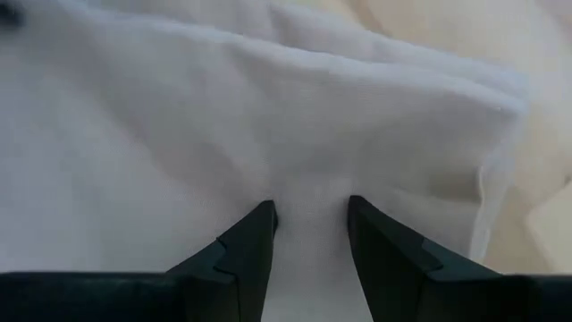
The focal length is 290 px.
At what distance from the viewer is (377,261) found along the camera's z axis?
0.080 metres

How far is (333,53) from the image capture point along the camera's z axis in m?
0.103

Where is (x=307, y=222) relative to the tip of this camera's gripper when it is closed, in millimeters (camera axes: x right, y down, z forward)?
(-3, 2, -5)

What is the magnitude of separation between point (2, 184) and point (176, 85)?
0.237ft

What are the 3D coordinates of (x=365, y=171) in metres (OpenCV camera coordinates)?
(0.028, 0.002, 0.104)

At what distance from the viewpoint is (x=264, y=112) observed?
10.2cm

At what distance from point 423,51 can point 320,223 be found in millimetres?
71

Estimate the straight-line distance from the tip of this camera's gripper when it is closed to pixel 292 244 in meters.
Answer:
0.014

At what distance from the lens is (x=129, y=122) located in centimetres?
10.4

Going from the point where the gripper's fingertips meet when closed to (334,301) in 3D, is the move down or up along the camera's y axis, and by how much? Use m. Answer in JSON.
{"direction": "down", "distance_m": 0.031}

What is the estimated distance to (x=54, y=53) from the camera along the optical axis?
0.342 feet

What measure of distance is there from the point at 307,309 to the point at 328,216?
35 millimetres

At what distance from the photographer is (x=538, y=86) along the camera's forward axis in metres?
0.101

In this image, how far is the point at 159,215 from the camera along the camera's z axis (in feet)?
0.342

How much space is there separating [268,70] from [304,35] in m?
0.018

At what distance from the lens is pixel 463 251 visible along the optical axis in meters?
0.100

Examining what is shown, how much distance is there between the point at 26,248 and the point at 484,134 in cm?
16.5

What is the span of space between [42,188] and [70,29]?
58 millimetres

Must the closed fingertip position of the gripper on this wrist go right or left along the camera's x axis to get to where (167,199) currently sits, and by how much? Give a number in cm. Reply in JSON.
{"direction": "left", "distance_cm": 5.4}

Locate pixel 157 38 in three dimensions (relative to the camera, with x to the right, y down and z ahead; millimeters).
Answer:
(-46, -45, 102)

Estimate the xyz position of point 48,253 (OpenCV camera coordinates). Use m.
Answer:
(-0.086, 0.032, 0.103)

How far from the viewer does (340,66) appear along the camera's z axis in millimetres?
99
